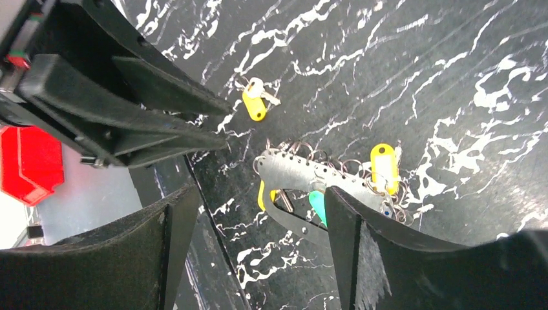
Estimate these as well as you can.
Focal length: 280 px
The gap from the gripper tips to the yellow-tagged key near column 383, row 154 is around 0.160 m.
The lateral move that lines the hand up with the dangling green key near column 316, row 195 is 0.052 m right.
